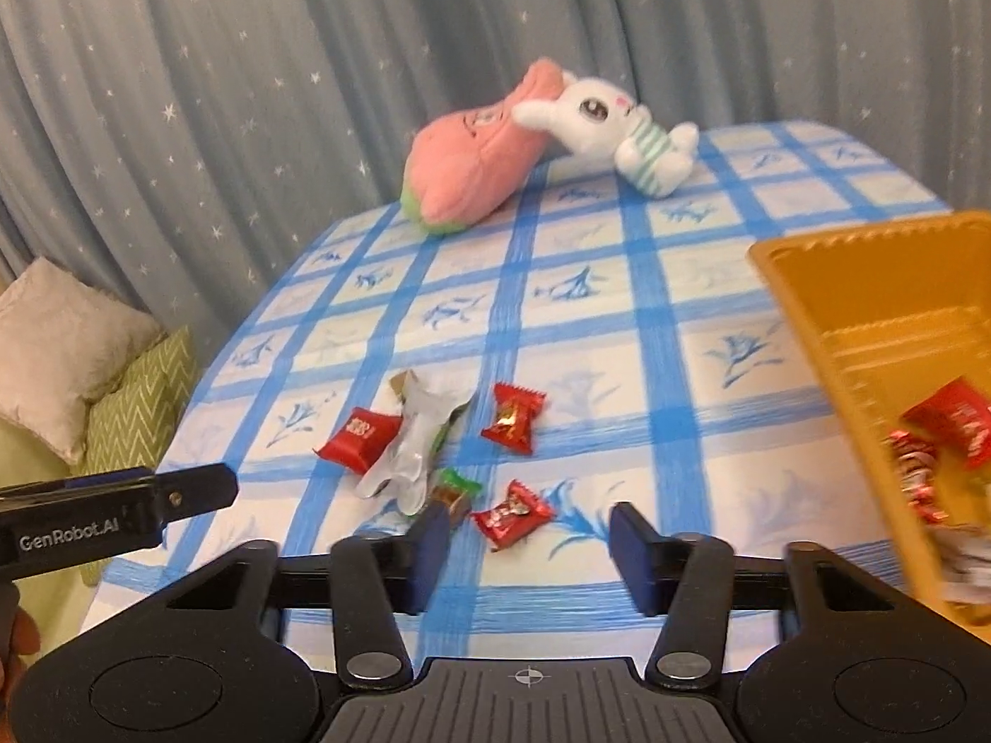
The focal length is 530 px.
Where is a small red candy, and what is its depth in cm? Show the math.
Position in the image: (523, 511)
Edges: (485, 536), (538, 495)
Size in pixels = √((538 - 485)² + (536 - 495)²) = 67 px
Physical size ≈ 3.6 cm
Depth = focal length · physical size / size in pixels = 530 · 3.6 / 67 = 28.5 cm
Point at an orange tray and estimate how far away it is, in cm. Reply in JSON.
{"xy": [900, 307], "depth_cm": 29.7}
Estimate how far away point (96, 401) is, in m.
0.808
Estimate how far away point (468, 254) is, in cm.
54.5
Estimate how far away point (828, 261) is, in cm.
29.2
